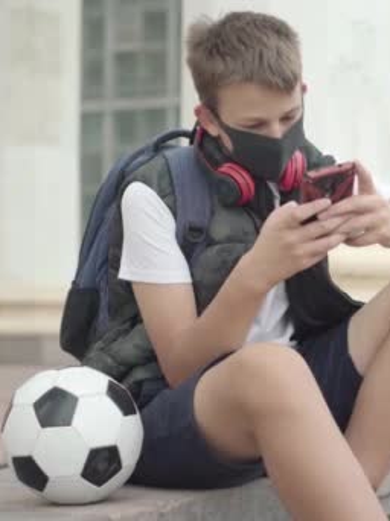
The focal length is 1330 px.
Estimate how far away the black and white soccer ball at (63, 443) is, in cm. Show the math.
Edges: (1, 435), (143, 435)
Real size ≈ 30.9 cm
Size in the image = 143 − 1 = 142 px
Distance from the camera = focal length × real size / size in the image = 1330 × 30.9 / 142 = 289.4 cm
